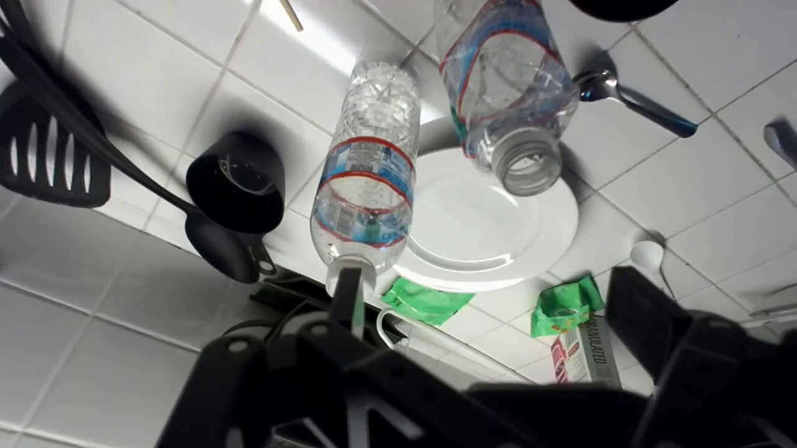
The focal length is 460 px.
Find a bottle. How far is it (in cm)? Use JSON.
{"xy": [361, 219], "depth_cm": 26.2}
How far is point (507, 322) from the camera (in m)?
0.63
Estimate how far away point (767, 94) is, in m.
0.36
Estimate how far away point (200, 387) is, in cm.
9.3
